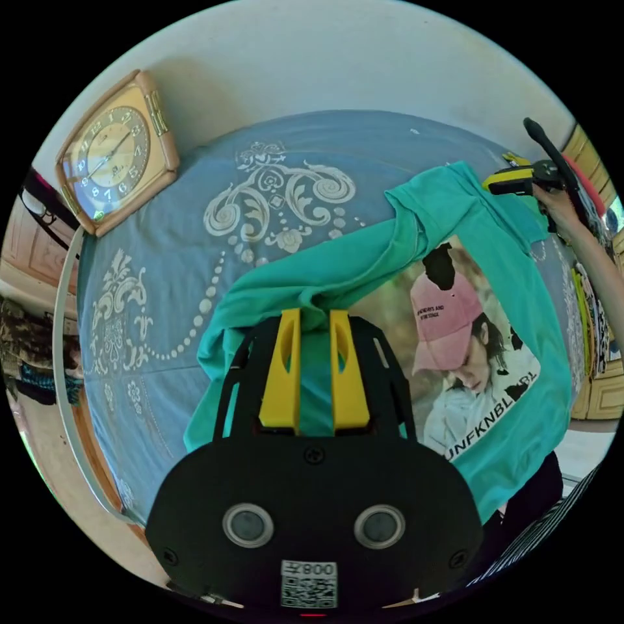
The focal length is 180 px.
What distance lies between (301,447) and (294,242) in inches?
9.04

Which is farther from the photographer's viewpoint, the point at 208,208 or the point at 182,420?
the point at 208,208

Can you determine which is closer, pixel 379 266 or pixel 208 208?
pixel 379 266

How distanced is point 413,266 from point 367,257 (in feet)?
0.21

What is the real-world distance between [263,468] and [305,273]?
190 mm

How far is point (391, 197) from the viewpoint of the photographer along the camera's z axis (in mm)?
227

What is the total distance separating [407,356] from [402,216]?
7.48 inches

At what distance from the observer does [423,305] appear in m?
0.20

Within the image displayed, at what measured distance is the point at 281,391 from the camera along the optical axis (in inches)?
2.82

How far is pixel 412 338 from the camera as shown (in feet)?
0.64

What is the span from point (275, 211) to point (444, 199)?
276mm

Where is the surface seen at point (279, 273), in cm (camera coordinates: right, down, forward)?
(-4.0, -5.0, 20.5)

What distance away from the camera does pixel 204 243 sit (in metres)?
0.24

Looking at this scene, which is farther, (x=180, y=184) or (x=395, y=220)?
(x=180, y=184)

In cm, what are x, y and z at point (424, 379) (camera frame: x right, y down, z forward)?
(12.7, 7.2, 18.1)

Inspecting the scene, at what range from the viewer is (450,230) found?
0.694ft

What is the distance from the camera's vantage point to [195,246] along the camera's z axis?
0.784ft

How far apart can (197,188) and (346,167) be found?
291 mm

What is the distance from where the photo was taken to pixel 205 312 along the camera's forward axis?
0.718 ft

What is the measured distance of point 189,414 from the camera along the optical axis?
194mm

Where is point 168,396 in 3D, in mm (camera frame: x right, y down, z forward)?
(-213, 115, 199)
